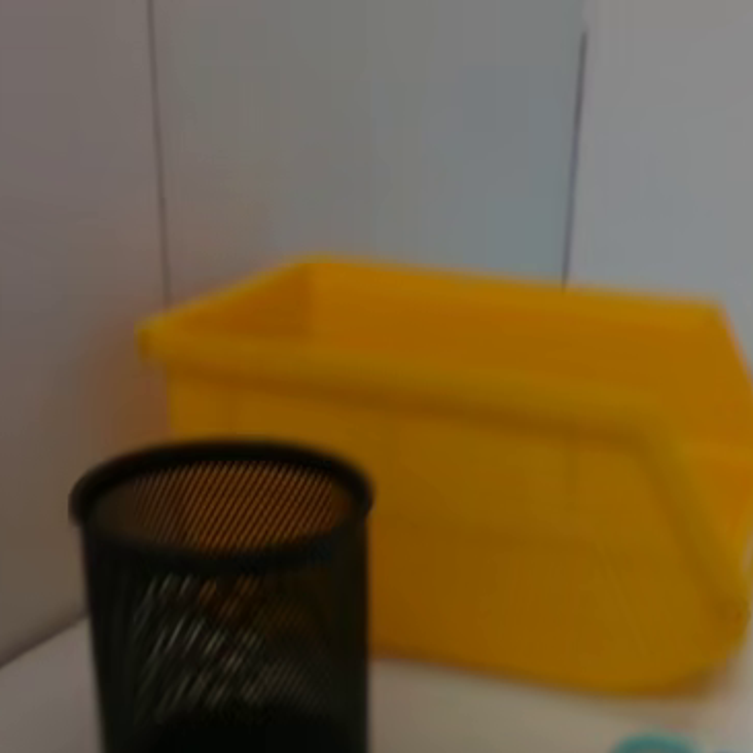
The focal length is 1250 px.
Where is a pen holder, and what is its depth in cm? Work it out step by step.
Pixel: (227, 657)
Edge pixels: (93, 658), (367, 658)
Apparent span = 367 - 93 = 274 px
Actual span ≈ 7.5 cm
Distance = focal length * actual span / apparent span = 1250 * 7.5 / 274 = 34.2 cm
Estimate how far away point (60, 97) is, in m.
0.428
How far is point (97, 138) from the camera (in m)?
0.448
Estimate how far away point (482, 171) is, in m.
0.722
